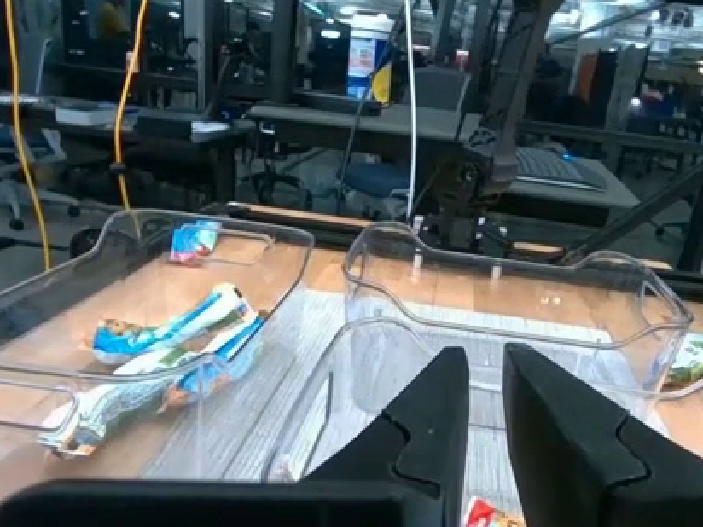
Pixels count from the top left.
Question: If I'm looking through this camera, how far away is the spot at pixel (697, 110)? Tell me briefly.
Answer: Maybe 2.99 metres.

Question: How much further from the lens than the spot at pixel (33, 120) is the spot at pixel (618, 55)? Tell me briefly.
Answer: 0.97 metres behind.

Question: If you measured from the camera, how much farther would the spot at pixel (200, 89) be than the spot at pixel (528, 215)? Tell me briefly.
Answer: by 2.32 metres

Question: Say the depth of the spot at pixel (104, 21). Tell me briefly.
Answer: Around 3.64 metres.

Question: Tell me how far into the scene the spot at pixel (483, 430) sits, measured from the camera. Tell me briefly.
Answer: Roughly 0.40 metres.

Question: How far is the spot at pixel (528, 215) from the spot at pixel (483, 430)? Answer in a sentence.
Answer: They're about 0.68 metres apart.

Question: Please give distance of the spot at pixel (104, 21) from the spot at pixel (618, 55). Tell me briefly.
Answer: roughly 3.13 metres

